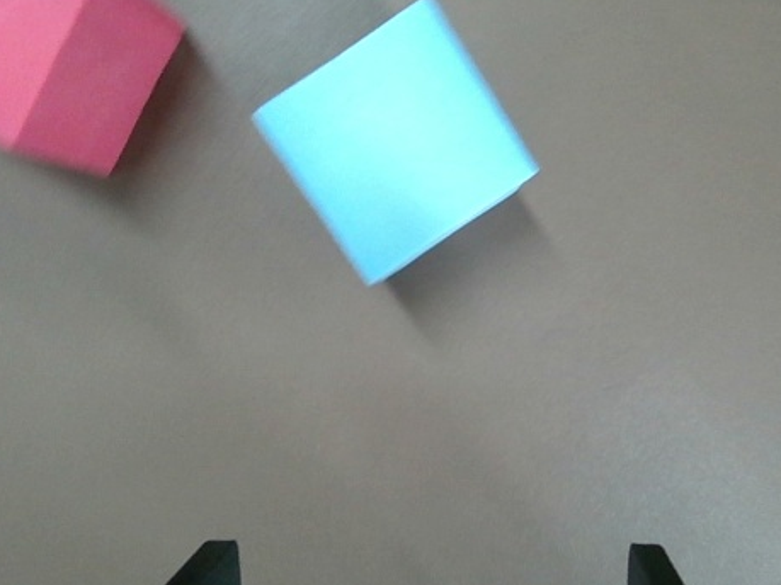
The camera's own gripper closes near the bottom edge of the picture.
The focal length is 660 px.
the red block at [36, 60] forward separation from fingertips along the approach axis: 33 millimetres
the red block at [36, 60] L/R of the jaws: left
